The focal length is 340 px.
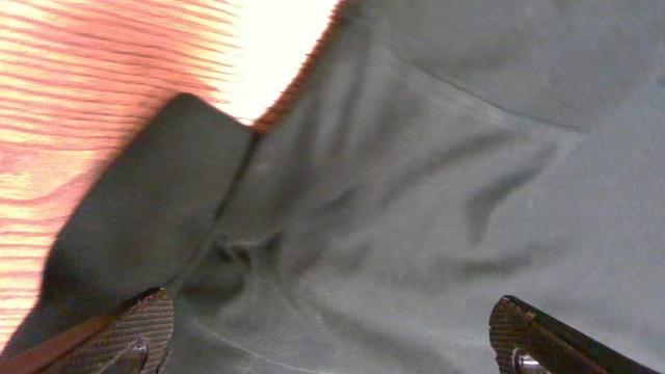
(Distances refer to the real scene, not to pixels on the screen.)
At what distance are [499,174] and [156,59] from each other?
0.19m

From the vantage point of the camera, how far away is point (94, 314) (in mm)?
175

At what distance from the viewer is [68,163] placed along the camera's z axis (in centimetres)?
15.1

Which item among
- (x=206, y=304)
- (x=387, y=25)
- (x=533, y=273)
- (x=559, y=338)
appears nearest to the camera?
(x=559, y=338)

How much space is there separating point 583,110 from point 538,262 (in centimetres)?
10.4

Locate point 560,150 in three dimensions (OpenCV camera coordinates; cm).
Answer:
(14.1, -2.4, 20.9)

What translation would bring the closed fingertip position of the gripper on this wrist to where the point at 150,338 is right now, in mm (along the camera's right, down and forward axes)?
(-46, 4, -11)

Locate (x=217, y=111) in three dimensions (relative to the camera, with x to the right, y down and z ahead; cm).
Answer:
(-5.5, -3.6, 15.9)

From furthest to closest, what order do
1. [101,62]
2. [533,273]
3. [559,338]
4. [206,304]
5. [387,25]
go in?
[533,273], [206,304], [387,25], [101,62], [559,338]

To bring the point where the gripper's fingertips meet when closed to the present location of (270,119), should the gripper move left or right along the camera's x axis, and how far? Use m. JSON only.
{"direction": "left", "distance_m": 0.030}

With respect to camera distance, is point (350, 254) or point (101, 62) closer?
point (101, 62)

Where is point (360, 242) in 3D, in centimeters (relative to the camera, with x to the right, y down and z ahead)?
(1.5, 3.2, 19.8)

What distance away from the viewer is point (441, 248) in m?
0.21

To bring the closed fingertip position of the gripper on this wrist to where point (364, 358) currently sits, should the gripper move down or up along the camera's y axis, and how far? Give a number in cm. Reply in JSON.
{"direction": "down", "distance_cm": 8.1}

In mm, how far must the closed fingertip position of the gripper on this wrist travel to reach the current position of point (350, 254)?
104

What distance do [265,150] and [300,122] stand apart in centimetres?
2.3

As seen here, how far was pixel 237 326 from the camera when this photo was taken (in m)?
0.20

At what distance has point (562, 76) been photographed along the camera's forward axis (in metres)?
0.19

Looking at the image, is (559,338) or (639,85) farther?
(639,85)

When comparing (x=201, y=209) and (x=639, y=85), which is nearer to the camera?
(x=201, y=209)

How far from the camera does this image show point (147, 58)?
0.478ft

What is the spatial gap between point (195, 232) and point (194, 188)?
0.077ft

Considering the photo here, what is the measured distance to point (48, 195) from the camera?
0.502 feet

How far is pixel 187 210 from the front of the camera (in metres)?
0.17

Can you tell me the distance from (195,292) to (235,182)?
0.07m

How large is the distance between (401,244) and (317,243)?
2.05 inches

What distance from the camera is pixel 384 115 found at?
6.97 inches
